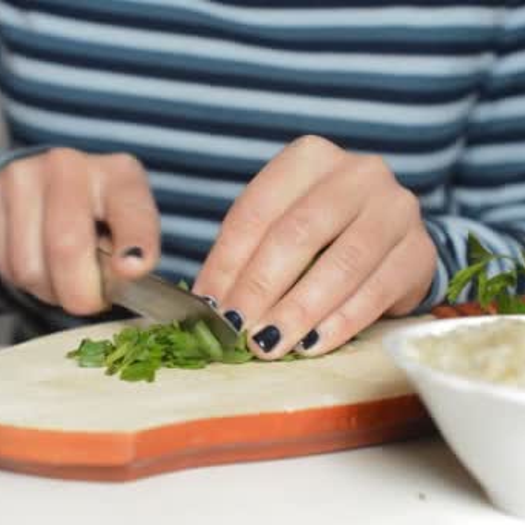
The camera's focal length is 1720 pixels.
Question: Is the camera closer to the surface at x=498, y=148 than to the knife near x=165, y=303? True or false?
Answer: False

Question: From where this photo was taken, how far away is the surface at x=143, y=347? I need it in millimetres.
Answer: Approximately 748 millimetres

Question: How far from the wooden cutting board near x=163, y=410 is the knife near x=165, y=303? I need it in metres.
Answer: Approximately 0.101 metres

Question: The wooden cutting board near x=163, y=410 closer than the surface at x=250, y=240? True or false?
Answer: True

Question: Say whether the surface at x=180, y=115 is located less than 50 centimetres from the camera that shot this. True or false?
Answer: False

